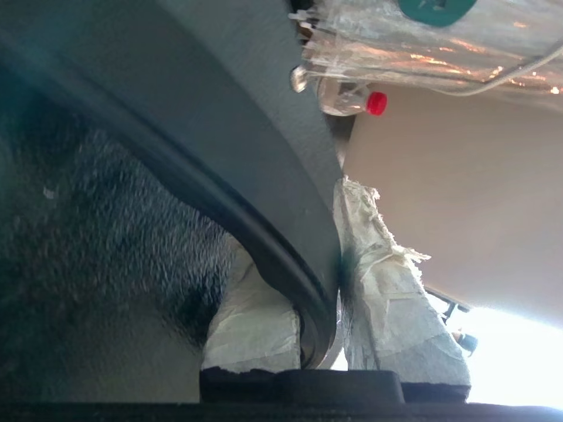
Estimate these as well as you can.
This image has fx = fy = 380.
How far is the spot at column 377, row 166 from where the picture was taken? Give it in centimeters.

approx. 60.6 cm

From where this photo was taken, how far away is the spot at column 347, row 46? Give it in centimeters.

approx. 41.9 cm

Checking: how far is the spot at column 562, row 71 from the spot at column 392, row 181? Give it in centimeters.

approx. 25.3 cm

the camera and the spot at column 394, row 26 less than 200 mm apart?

no

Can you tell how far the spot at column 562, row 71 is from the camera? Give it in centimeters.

approx. 41.8 cm

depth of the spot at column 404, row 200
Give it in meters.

approx. 0.596 m

